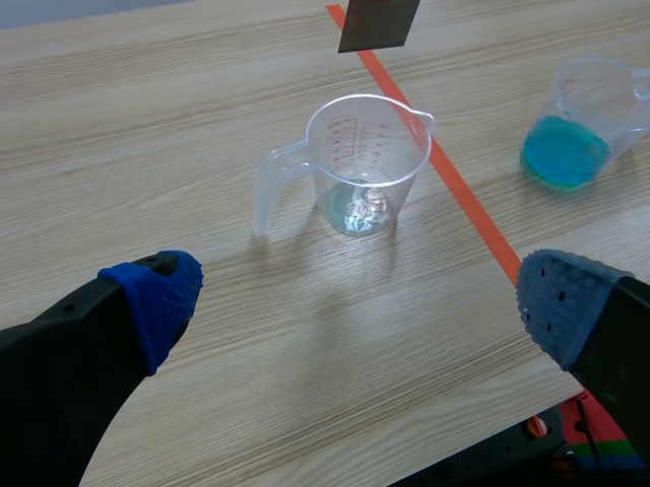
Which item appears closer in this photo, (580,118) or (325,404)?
(325,404)

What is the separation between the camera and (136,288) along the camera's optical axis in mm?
84

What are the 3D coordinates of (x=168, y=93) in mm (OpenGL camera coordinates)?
(-171, 169, -424)

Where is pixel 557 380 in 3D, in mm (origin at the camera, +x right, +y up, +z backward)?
(174, -99, -300)

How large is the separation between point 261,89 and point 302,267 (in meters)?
0.221

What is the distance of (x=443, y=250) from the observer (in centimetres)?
35.0

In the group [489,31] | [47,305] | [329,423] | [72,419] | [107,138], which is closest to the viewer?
[72,419]

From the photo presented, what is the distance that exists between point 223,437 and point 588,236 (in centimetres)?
35.4

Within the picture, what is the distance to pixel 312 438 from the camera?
273 millimetres

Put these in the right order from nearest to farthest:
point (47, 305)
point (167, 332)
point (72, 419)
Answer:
point (72, 419) < point (167, 332) < point (47, 305)

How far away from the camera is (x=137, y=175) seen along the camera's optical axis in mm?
370

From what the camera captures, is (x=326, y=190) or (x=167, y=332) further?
(x=326, y=190)

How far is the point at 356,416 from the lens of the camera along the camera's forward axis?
0.922ft

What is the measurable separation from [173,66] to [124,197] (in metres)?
0.181

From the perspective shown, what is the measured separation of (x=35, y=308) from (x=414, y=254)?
1.007 feet

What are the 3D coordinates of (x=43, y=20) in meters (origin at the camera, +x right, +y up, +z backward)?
(-0.340, 0.276, -0.472)

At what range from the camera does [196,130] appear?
1.315ft

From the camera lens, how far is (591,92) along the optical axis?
1.229 feet

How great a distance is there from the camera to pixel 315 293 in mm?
324

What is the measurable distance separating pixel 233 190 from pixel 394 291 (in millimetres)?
173

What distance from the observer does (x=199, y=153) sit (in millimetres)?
387

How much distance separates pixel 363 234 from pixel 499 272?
121 mm

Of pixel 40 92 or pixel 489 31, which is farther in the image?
pixel 489 31
